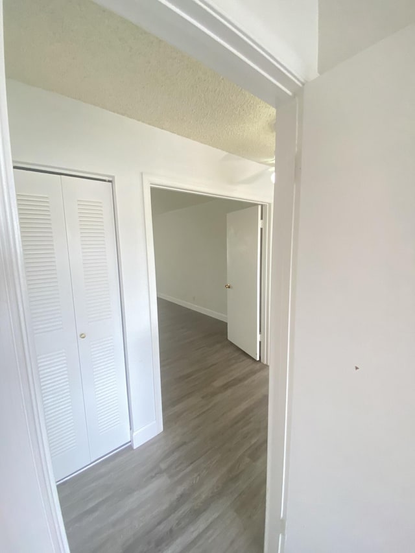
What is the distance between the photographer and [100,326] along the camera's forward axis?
154 cm

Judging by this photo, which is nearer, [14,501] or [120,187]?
[14,501]

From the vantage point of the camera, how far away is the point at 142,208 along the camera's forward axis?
159 centimetres

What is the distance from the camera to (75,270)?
1.41 meters

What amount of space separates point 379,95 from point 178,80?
3.25 ft

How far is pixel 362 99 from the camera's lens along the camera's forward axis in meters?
0.58

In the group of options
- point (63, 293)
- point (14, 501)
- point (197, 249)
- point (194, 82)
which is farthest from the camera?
point (197, 249)

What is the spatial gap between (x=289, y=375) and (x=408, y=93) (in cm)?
86

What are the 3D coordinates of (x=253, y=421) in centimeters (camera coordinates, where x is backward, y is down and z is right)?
(-196, 126, 40)

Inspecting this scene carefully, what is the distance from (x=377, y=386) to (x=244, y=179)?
2.04 m

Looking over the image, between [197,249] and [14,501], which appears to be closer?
[14,501]

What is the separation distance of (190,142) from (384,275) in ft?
5.66

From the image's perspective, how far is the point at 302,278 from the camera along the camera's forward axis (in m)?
0.75

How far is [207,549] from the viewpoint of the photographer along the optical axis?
1.16m

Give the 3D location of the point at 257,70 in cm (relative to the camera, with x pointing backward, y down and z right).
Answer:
(-61, -56, 14)

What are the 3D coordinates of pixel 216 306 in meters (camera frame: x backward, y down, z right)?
(-4.57, 0.61, 0.19)

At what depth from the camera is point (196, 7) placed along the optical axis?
452mm

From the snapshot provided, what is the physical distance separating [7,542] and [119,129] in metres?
1.79

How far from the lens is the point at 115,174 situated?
1459 mm

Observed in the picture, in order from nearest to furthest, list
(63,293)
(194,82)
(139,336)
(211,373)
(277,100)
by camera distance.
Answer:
(277,100) < (194,82) < (63,293) < (139,336) < (211,373)

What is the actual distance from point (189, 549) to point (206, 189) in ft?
7.44

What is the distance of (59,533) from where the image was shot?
440mm

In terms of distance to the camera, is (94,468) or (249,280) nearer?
(94,468)
